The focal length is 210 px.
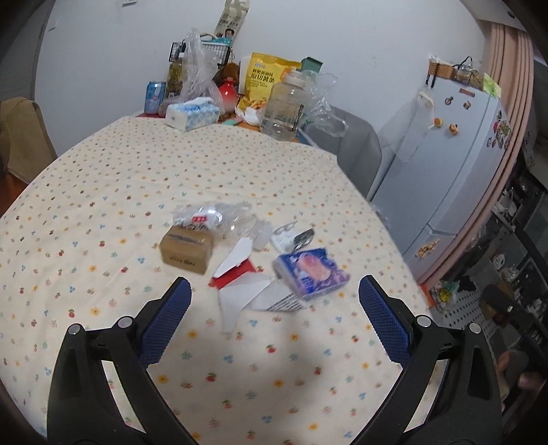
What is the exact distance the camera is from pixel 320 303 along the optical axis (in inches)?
8.04

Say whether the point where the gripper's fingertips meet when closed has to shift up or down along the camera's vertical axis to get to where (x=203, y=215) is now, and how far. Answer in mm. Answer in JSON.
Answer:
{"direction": "up", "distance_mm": 39}

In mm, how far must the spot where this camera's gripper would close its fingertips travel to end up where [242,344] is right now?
75

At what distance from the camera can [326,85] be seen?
0.600 meters

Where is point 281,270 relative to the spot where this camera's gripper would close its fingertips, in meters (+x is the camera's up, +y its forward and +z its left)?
(-0.017, 0.080, -0.008)

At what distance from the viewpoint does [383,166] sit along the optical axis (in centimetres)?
125.0

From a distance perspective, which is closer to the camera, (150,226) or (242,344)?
(242,344)

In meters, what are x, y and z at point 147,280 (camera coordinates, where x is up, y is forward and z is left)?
(-0.056, 0.164, 0.117)

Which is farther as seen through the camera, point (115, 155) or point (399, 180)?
point (399, 180)

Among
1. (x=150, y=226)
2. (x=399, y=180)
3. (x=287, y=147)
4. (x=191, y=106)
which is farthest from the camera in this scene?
(x=399, y=180)

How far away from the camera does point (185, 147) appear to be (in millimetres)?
402

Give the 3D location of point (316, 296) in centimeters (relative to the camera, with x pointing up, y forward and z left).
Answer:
(-8.2, 21.1, -4.6)

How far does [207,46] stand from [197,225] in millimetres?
869

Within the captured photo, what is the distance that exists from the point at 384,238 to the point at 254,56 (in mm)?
796

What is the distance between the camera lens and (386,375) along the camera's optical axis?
0.146 m

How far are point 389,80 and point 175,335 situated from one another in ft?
4.589

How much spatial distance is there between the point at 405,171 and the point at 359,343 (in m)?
1.269

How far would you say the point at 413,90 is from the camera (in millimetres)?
919

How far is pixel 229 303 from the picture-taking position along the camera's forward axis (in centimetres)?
17.5

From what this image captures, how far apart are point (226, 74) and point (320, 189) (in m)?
0.743

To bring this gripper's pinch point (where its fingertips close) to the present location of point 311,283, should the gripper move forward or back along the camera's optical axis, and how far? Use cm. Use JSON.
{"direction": "forward", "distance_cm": 6.2}

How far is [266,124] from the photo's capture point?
1.993 feet

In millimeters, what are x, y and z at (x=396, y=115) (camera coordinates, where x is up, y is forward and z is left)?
(642, 1019, -752)

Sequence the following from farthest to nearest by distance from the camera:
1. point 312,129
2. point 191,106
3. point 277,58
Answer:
point 312,129 > point 277,58 > point 191,106

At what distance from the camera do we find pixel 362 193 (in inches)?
42.84

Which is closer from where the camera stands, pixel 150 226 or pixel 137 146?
pixel 150 226

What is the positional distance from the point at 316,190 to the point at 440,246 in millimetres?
1220
